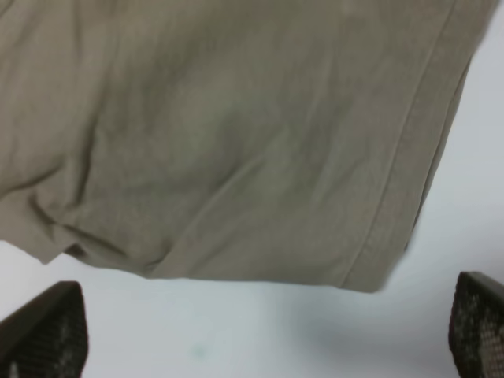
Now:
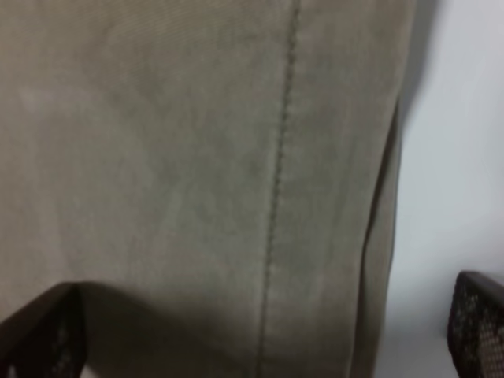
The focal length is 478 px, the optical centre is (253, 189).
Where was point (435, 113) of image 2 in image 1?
[481, 53]
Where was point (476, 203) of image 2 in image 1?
[489, 91]
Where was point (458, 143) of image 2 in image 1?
[487, 66]
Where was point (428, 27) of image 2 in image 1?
[484, 22]
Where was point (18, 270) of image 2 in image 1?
[304, 87]
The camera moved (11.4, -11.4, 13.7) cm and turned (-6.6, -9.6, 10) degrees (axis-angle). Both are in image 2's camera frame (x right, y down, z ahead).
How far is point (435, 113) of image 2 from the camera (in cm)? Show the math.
Same point in image 1: (481, 53)
Lens distortion: small
With the camera's turn undone = (481, 53) rotated by (6.6, 9.6, -10) degrees = (565, -78)
Shift in y = -78 − 113 = -191 px
Pixels from centre = -78 − 189 = -267 px
Depth = (focal length × move down − pixels from centre × move ahead) ÷ shift = (478 × (-11.4) − (-267) × 13.7) ÷ (-191) = (-5449.2 − (-3657.9)) ÷ (-191) = -1791.3 ÷ (-191) = 9.4 cm
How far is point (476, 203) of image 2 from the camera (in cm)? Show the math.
Same point in image 1: (489, 91)
Lens distortion: small
With the camera's turn undone = (489, 91) rotated by (6.6, 9.6, -10) degrees = (580, -35)
Shift in y = -35 − 203 = -238 px
Pixels from centre = -35 − 189 = -224 px
Depth = (focal length × move down − pixels from centre × move ahead) ÷ shift = (478 × (-11.4) − (-224) × 13.7) ÷ (-238) = (-5449.2 − (-3068.8)) ÷ (-238) = -2380.4 ÷ (-238) = 10.0 cm
